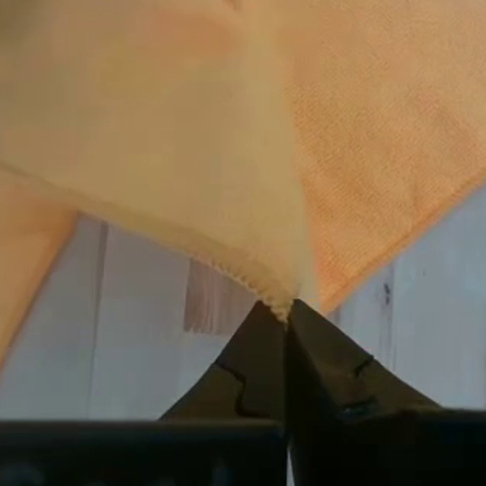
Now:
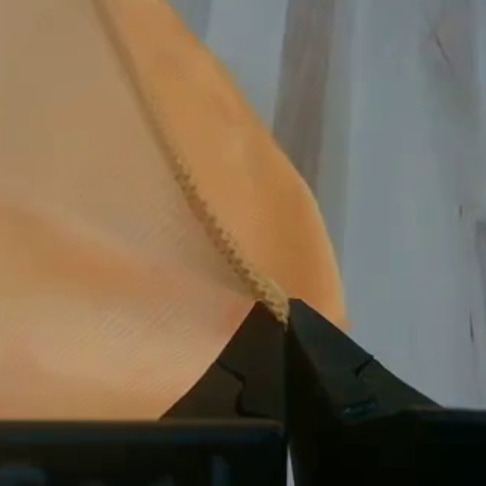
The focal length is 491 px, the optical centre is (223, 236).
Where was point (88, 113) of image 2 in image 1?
out of view
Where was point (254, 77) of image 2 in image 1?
out of view
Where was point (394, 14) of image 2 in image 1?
out of view
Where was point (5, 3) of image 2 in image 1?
out of view
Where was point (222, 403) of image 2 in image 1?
on the gripper
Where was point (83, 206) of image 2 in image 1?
out of view
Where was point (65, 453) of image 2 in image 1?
on the gripper
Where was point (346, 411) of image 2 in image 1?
on the gripper
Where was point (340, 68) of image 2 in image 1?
out of view
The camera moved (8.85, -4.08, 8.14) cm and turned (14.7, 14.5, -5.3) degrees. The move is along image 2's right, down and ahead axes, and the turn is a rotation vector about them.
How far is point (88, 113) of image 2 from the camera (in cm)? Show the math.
Match in image 1: out of view, so can't triangulate
Estimated depth: about 22.9 cm
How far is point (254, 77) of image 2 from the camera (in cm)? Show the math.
Match in image 1: out of view, so can't triangulate
Estimated depth: about 26.6 cm
